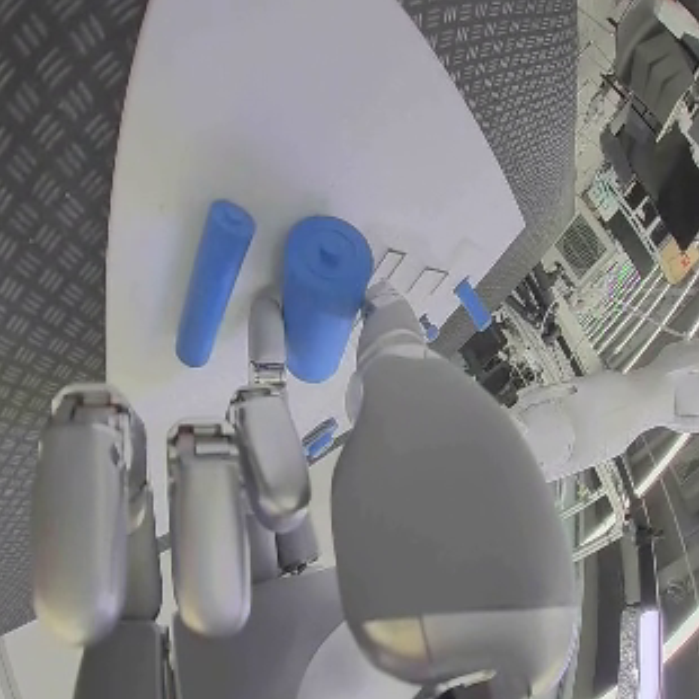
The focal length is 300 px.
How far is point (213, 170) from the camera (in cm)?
7.4
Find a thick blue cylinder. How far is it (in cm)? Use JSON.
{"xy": [226, 233], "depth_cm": 8.0}
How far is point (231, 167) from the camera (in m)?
0.08
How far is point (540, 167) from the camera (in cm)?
19.9
